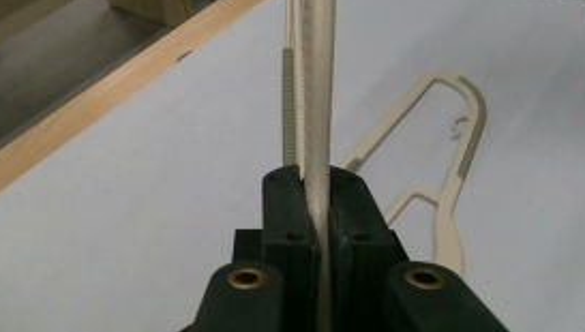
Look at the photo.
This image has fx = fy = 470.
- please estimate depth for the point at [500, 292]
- About 28.9 cm
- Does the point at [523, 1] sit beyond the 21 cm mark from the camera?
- Yep
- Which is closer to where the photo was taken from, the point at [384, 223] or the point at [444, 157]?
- The point at [384, 223]
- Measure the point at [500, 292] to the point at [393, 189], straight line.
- About 10.2 cm
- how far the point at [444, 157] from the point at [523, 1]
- About 24.1 cm
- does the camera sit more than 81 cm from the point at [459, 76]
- Nope
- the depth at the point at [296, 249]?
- About 7.8 cm
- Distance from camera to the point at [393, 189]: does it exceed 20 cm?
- Yep
